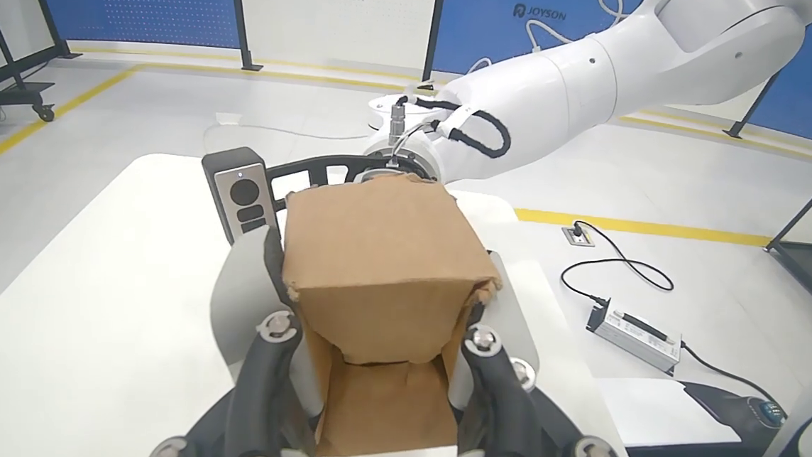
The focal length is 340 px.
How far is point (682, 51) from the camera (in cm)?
26.5
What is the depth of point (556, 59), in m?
0.27
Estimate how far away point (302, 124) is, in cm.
201.8
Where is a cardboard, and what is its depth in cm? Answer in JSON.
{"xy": [387, 269], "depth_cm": 10.6}
